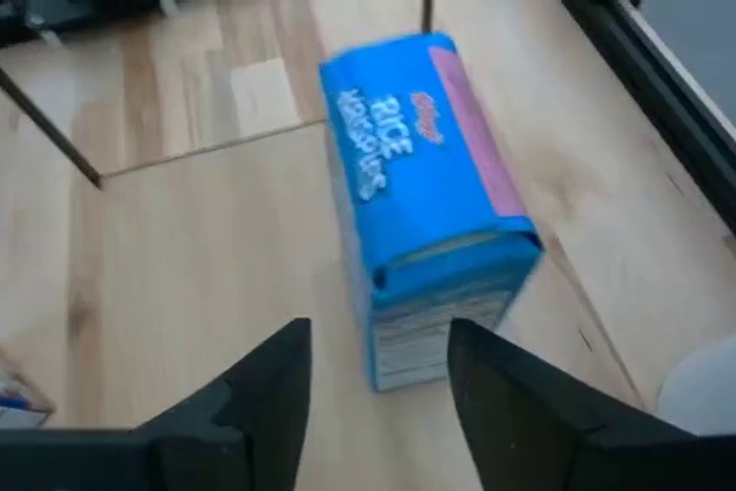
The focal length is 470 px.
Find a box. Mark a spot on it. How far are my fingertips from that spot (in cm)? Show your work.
Where the fingertips would meet: at (380, 339), depth: about 10.9 cm
Box: at (425, 272), depth: about 10.4 cm
Ahead = object depth - fingertip depth = 10.4 - 10.9 = -0.5 cm
Right of the fingertips: about 1.0 cm
Down from the fingertips: about -1.6 cm
Straight-line distance = sqrt(ahead^2 + right^2 + down^2) = sqrt((-0.5)^2 + 1.0^2 + (-1.6)^2) = 2.0 cm
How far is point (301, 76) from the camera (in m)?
0.37
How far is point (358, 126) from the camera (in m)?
0.12
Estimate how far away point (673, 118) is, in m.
0.30
